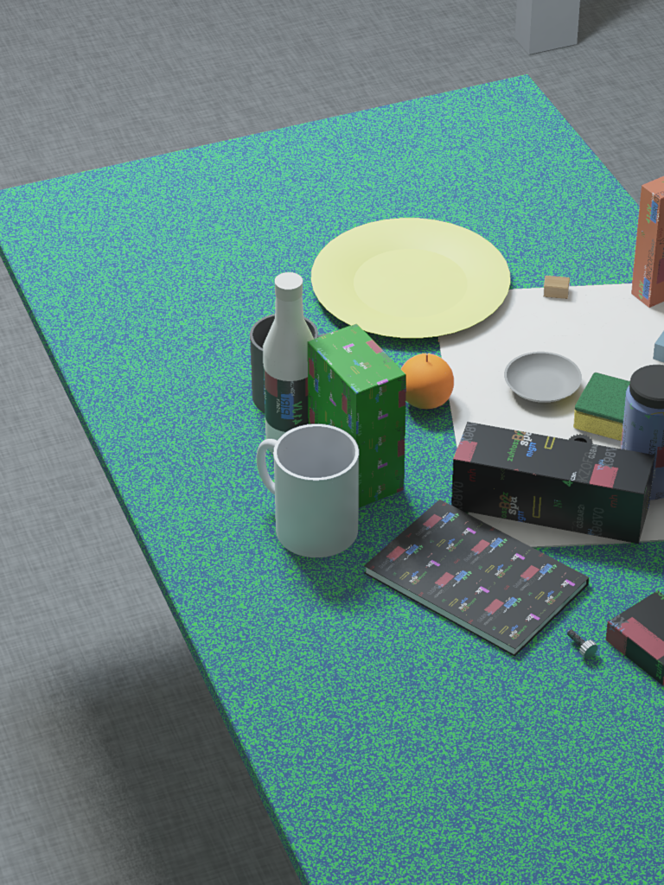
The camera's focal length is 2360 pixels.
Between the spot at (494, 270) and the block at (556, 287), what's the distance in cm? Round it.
Straight line: 8 centimeters.
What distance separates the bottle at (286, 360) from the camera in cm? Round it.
Close to 260 centimeters.
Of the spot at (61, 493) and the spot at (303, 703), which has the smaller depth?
I'd say the spot at (303, 703).
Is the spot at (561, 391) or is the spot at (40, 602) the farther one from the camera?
The spot at (40, 602).
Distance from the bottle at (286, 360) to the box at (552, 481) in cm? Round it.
My estimate is 32 centimeters.
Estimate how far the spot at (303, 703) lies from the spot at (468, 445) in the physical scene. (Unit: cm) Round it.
Around 37 centimeters.
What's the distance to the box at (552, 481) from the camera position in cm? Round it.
Somewhere near 255 centimeters.
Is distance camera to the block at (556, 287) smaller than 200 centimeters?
No.
